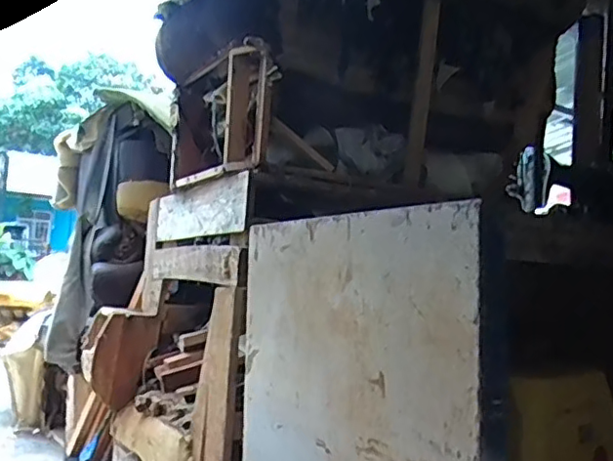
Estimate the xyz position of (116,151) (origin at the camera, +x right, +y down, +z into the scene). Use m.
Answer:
(-0.696, -0.288, 2.166)

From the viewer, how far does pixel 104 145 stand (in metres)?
2.193

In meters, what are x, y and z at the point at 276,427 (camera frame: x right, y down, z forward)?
(-0.055, 0.363, 1.091)

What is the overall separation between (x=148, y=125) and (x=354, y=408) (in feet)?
4.945

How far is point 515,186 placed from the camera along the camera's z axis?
47.90 inches

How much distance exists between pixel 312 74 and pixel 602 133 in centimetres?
99.6

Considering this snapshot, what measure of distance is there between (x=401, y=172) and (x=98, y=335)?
1.007 m

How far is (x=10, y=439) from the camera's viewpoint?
234.8cm

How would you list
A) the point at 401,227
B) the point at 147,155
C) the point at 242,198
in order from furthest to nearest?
the point at 147,155
the point at 242,198
the point at 401,227

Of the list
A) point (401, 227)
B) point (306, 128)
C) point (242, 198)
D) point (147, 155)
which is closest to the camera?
point (401, 227)

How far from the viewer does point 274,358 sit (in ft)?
3.644

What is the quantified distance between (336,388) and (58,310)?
1549 mm

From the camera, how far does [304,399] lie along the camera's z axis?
102.3 centimetres

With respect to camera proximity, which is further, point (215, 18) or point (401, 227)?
point (215, 18)

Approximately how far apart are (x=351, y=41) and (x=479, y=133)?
504 millimetres

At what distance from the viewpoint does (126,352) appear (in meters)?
1.772

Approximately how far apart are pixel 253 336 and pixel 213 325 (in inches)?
7.53

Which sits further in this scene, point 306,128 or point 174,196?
point 174,196

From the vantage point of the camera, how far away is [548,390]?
890 millimetres

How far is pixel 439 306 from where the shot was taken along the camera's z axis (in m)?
0.791

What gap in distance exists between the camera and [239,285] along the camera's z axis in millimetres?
1304

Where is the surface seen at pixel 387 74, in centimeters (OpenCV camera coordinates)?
(22.2, -42.8, 162.7)

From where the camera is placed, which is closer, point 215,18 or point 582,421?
point 582,421
